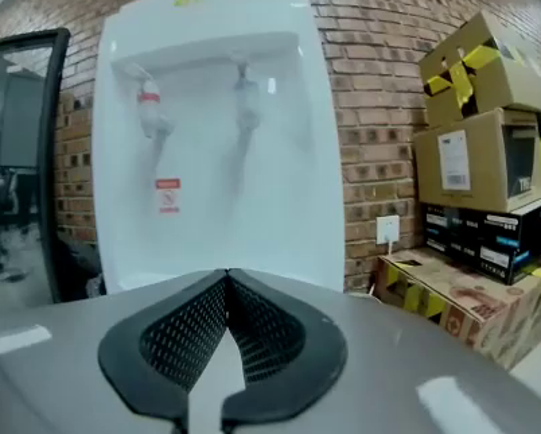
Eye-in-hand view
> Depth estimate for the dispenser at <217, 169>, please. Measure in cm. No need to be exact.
Approximately 23cm.
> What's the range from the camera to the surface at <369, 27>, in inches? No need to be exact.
The camera is 21in from the surface at <369, 27>.
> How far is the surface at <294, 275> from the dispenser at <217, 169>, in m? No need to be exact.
approx 0.16m
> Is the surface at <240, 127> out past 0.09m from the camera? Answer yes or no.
yes
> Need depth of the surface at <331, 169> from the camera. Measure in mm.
It's roughly 214mm from the lens.
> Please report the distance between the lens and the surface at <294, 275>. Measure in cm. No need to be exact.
25cm.
